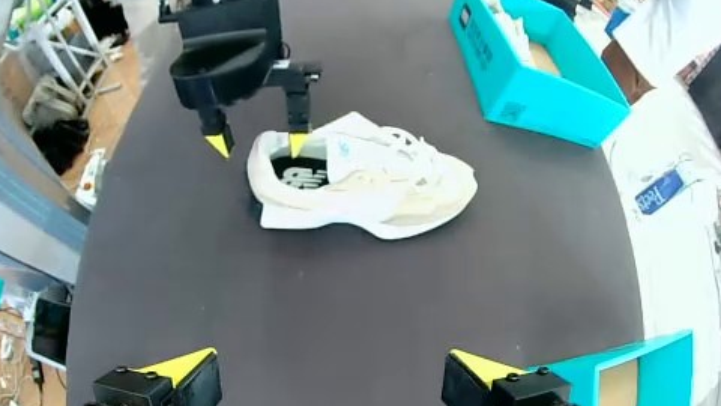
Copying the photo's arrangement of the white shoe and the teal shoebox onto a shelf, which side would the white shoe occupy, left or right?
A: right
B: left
B
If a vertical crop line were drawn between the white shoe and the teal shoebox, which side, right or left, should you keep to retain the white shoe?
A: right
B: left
B
